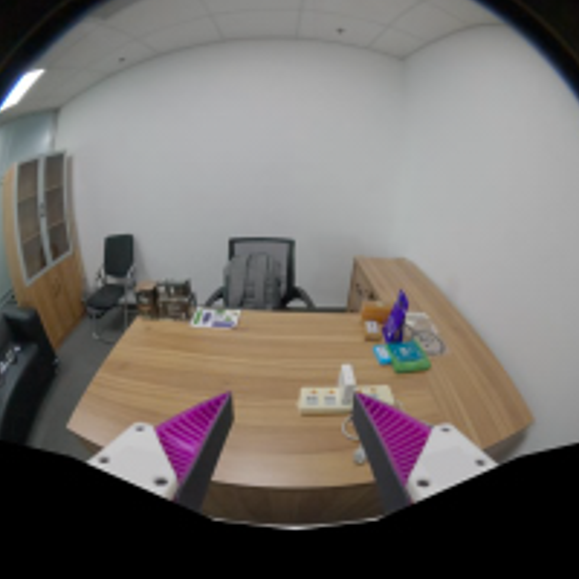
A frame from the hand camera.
the charger near <345, 383> distance from viewpoint - 593mm
depth to the white power strip near <325, 400> - 628mm
further back: the wide wooden desk near <247, 369> or the black office chair near <288, 264> - The black office chair
the spot at pixel <374, 348> vs the spot at pixel <424, 435> depth delta - 765mm
the spot at pixel <180, 432> z distance from camera - 94mm
the spot at pixel <508, 288> distance to camera - 807mm
